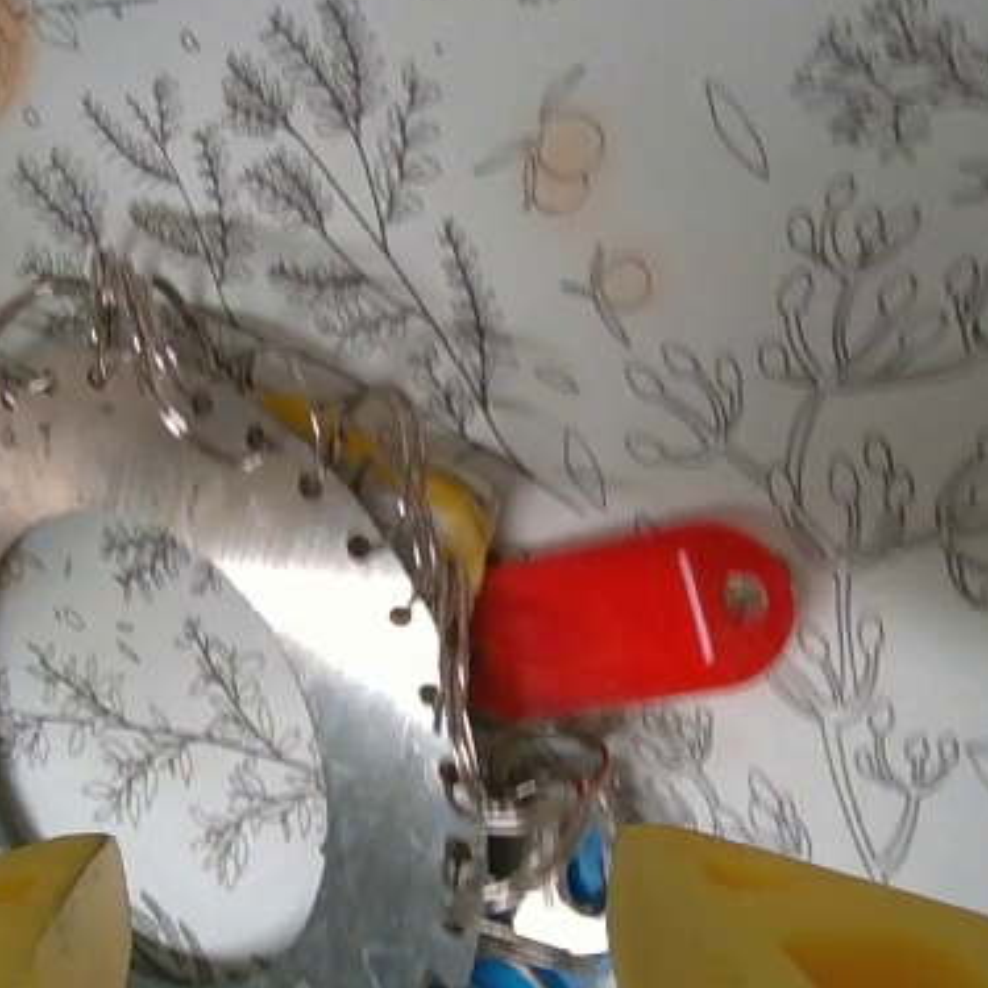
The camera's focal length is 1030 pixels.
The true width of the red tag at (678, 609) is 2.1 centimeters.
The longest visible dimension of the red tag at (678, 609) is 4.3 centimeters.
